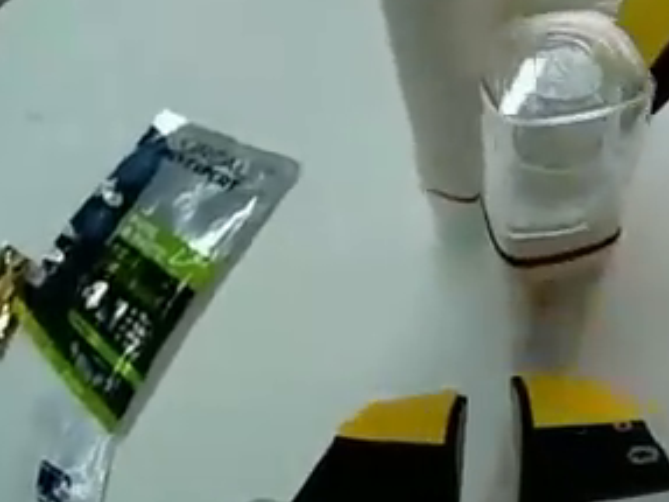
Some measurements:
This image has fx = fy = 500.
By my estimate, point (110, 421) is 8 inches from the camera.
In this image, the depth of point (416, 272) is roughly 8 inches.
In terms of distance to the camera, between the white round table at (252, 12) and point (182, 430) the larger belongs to the white round table at (252, 12).
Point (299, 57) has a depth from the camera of 12 inches.
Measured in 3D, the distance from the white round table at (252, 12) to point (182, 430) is 12 inches.
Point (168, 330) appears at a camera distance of 9 inches.
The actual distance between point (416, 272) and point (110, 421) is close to 6 inches.
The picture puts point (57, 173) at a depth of 12 inches.
